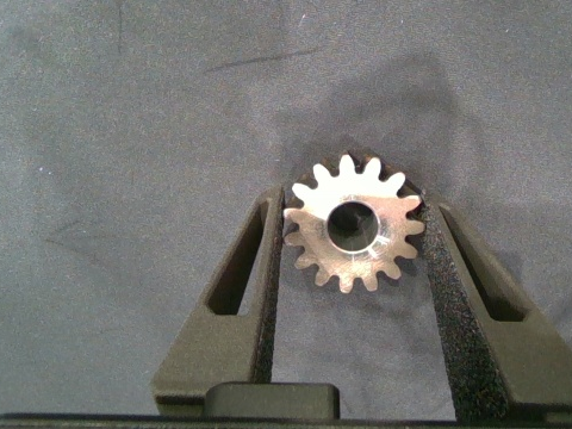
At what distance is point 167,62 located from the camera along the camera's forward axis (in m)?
0.131

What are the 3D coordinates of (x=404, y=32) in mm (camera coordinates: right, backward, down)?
(38, -120, -58)

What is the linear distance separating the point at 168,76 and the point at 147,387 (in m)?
0.121

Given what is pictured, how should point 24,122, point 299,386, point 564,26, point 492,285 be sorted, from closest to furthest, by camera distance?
point 299,386 < point 492,285 < point 564,26 < point 24,122

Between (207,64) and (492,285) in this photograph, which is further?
(207,64)

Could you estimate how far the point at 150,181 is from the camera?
0.141 m

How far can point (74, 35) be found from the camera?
5.21 inches

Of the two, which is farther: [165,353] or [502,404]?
[165,353]

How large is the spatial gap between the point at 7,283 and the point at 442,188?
0.545 feet

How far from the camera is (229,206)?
0.140m

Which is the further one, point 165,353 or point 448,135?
point 165,353

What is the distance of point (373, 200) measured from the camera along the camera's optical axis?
0.117m

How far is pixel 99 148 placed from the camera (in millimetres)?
140

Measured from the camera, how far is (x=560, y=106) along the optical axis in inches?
4.73

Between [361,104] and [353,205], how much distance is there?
0.034 m

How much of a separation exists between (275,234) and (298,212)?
0.019 m

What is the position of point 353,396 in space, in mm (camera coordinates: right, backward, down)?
(27, -153, 73)

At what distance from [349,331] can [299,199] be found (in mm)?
57

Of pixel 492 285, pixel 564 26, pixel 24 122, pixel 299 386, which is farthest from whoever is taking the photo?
pixel 24 122

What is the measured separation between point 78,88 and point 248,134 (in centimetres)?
6.0

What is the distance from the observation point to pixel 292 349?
15.1cm

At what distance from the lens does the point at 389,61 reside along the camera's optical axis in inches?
4.82

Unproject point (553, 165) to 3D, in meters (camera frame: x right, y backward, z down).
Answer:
(0.092, -0.124, -0.017)
